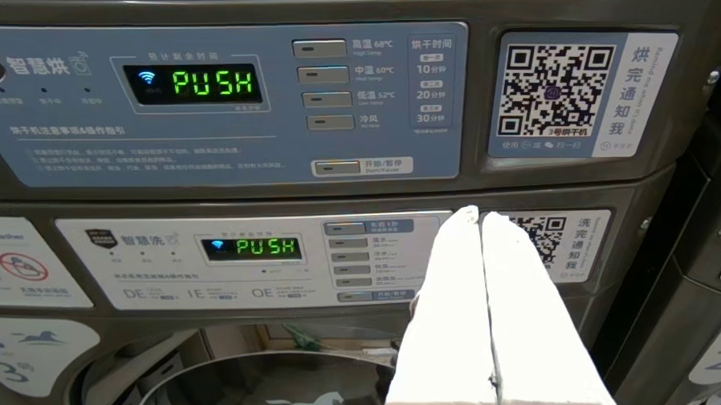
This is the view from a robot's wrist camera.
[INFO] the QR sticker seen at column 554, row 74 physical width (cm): 6.1
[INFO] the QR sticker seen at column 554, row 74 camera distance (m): 0.305
